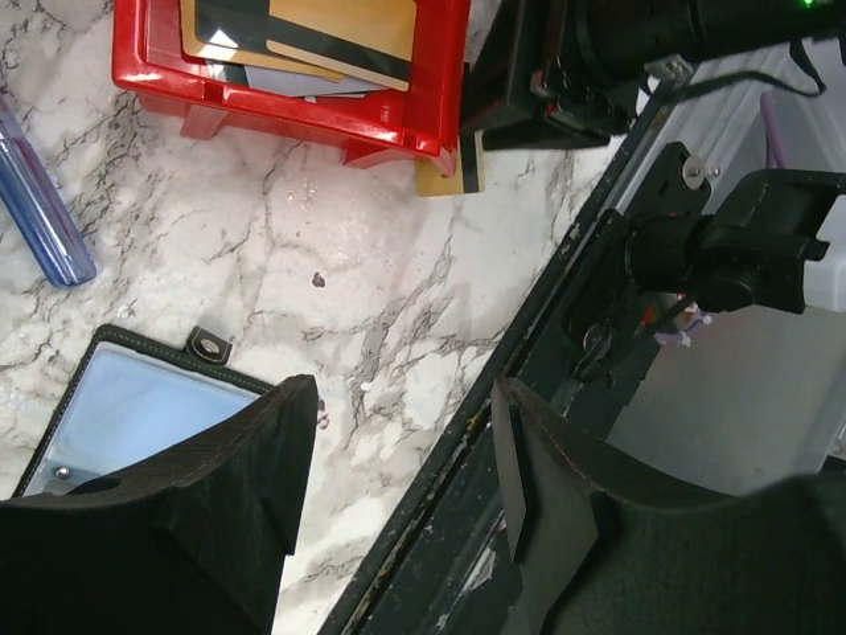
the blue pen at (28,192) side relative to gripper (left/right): left
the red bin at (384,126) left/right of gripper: left
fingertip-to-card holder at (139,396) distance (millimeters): 189
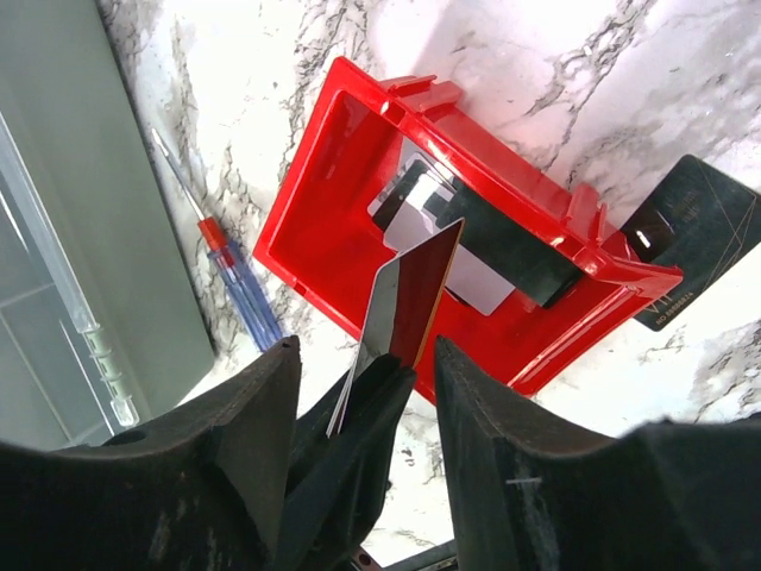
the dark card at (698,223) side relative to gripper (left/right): right
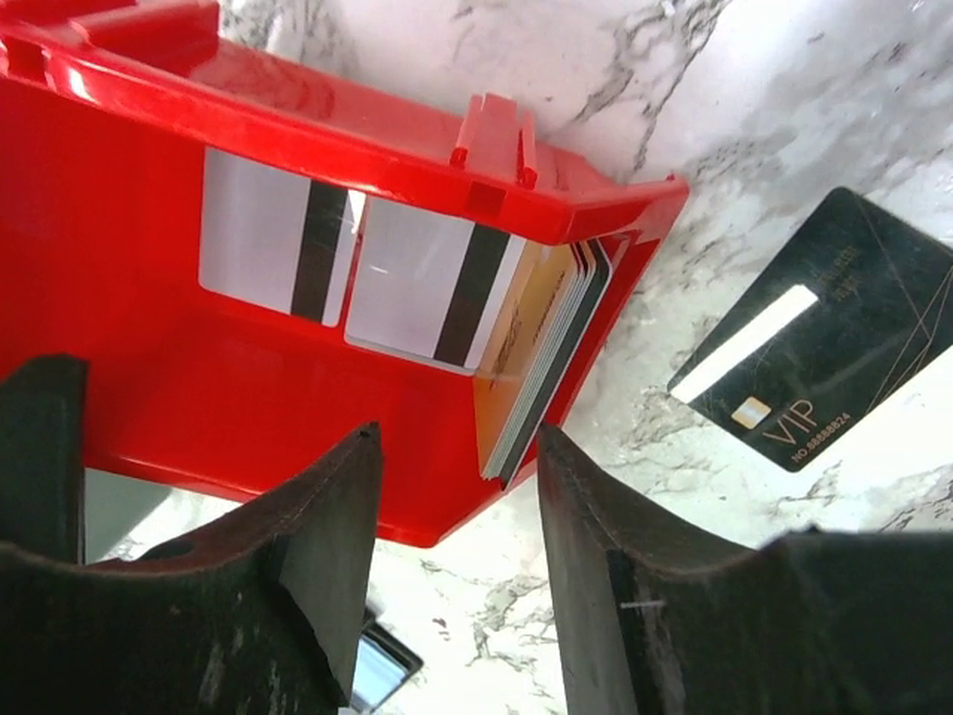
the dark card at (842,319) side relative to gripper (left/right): right
